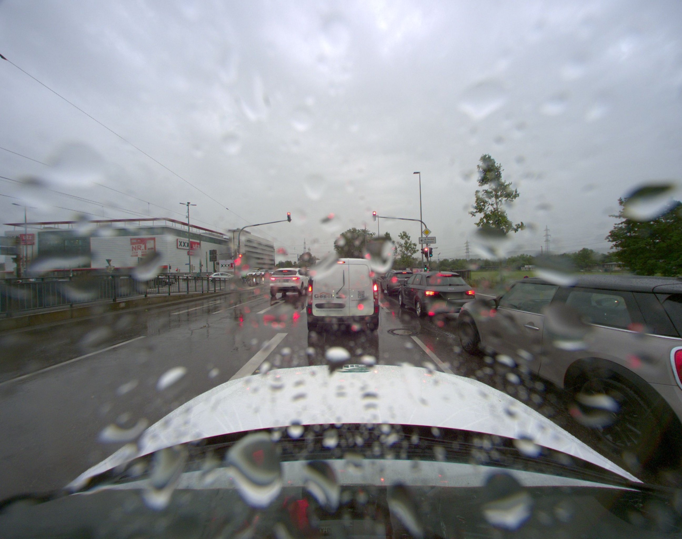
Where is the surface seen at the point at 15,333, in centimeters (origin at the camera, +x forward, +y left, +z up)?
(601, 779, -153)

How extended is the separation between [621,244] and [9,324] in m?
47.1

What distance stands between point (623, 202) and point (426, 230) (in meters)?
27.1

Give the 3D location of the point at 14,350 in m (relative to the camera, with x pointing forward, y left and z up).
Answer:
(6.35, 8.25, -2.02)

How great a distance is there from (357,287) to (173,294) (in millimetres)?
11430

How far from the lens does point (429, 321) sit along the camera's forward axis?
733cm

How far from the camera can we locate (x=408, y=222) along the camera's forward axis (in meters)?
23.3

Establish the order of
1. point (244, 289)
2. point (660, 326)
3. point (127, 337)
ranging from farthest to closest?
point (244, 289), point (127, 337), point (660, 326)

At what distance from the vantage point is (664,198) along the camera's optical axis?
29.0 metres

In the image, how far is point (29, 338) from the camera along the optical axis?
21.0 feet

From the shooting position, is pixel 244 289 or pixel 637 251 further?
pixel 637 251

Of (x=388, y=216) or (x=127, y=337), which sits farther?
(x=388, y=216)

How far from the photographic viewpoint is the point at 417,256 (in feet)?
76.6

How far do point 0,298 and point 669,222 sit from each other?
47930 millimetres

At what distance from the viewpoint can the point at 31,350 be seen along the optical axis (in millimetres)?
6624

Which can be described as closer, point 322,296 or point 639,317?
point 639,317

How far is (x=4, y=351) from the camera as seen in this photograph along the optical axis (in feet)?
20.2

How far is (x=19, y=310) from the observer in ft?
21.5

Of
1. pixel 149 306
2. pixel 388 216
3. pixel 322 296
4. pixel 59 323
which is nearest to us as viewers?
pixel 322 296

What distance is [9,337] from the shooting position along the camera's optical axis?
588 cm

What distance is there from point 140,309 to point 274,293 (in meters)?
6.03

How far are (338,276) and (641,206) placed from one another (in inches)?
1624

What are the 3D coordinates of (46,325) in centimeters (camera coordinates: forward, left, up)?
(674, 789, -150)
